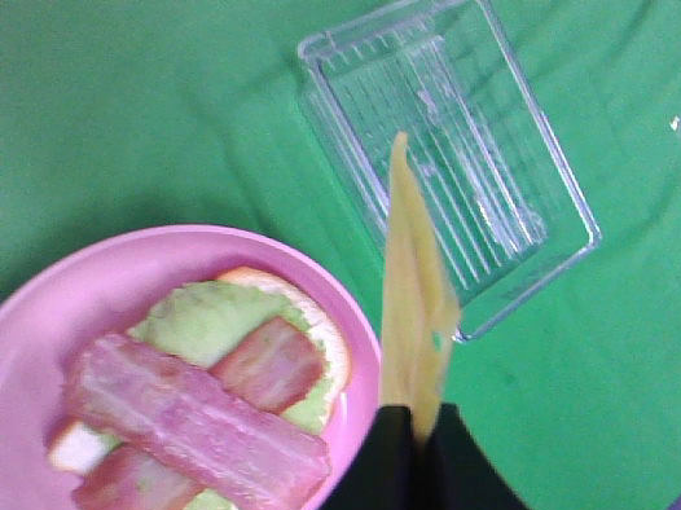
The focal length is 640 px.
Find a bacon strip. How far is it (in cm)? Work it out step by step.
Pixel: (139, 394)
Edge pixels: (76, 358), (312, 493)
Apparent span = √((312 - 76)² + (493 - 358)²) = 272 px
Physical span ≈ 13.0 cm
Depth = focal length · physical span / apparent span = 640 · 13.0 / 272 = 30.6 cm
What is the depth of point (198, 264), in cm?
33.4
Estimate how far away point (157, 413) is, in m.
0.298
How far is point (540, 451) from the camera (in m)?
0.448
